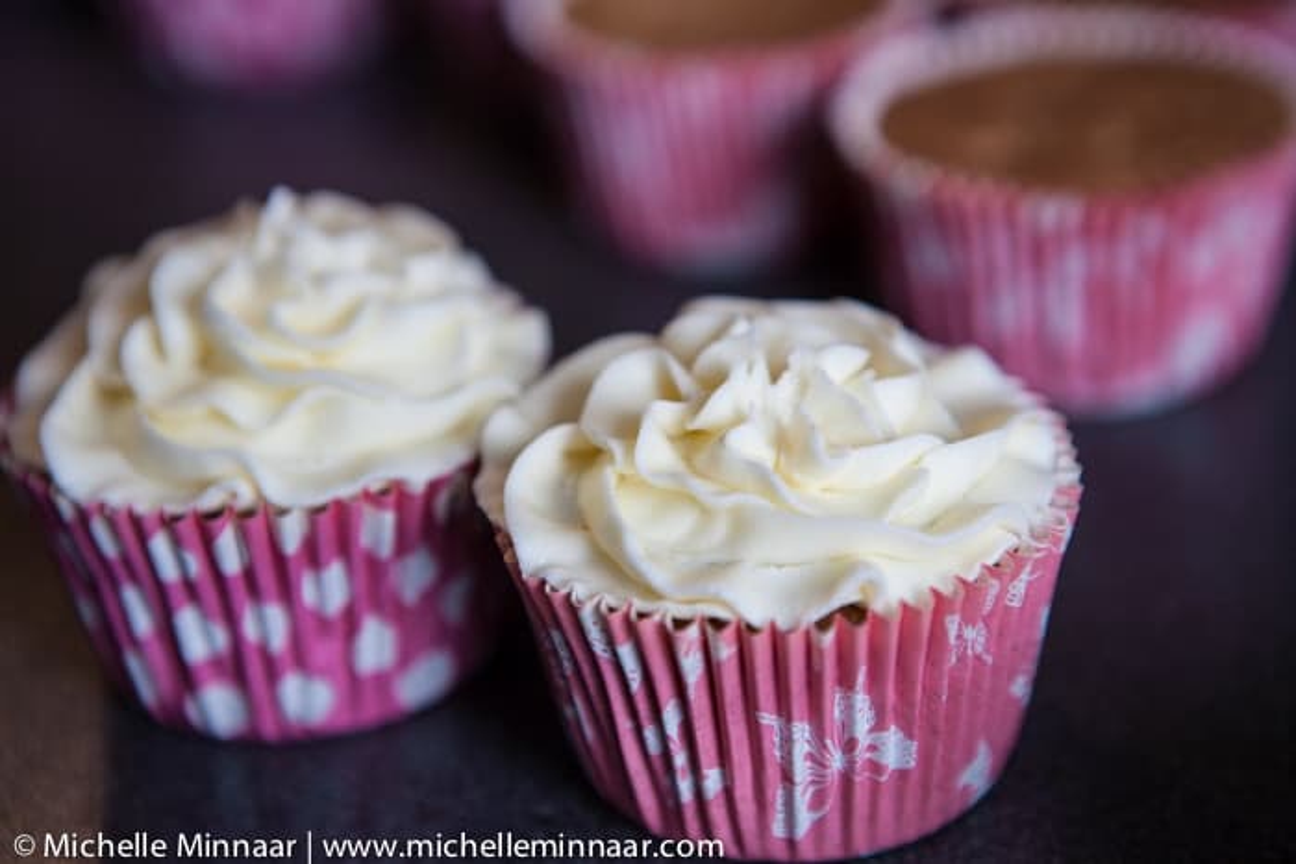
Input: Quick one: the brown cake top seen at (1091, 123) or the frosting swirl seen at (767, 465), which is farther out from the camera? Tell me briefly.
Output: Probably the brown cake top.
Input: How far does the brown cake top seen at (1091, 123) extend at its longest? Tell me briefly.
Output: Looks like 6.2 centimeters.
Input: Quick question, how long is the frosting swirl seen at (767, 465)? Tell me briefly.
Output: Around 6.4 centimeters long.
